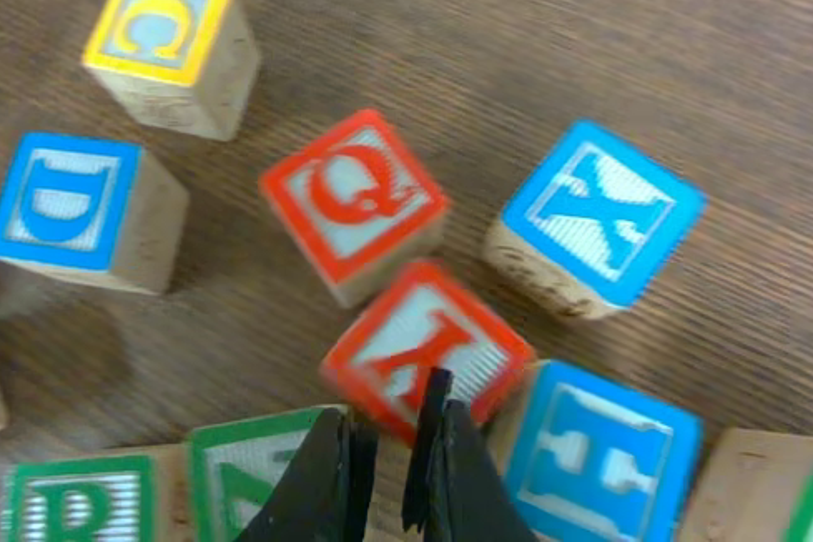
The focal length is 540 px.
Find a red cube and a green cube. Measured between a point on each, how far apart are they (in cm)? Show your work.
Red cube: pixel (423, 343), depth ≈ 10.5 cm
Green cube: pixel (250, 476), depth ≈ 10.1 cm
Gap in the image plane ≈ 4.1 cm
Depth gap = 10.5 - 10.1 = 0.4 cm
Straight-line distance = √(gap in the image plane² + depth gap²) = √(4.1² + 0.4²) = 4.1 cm
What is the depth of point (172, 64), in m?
0.127
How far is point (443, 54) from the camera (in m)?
0.157
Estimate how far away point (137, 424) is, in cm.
13.5
